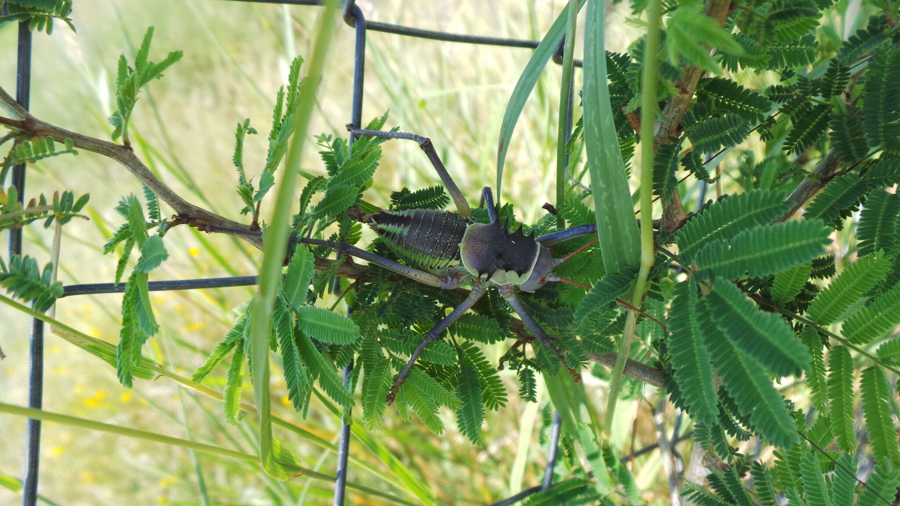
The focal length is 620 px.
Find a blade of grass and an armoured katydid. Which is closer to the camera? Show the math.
Blade of grass: pixel (384, 455), depth ≈ 18.6 cm
Armoured katydid: pixel (458, 255), depth ≈ 14.1 cm
Comparison: 14.1 < 18.6
Answer: armoured katydid
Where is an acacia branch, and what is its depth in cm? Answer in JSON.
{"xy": [515, 324], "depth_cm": 14.3}
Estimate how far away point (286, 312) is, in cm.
11.7
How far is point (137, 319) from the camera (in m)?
0.111
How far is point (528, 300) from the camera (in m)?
0.139
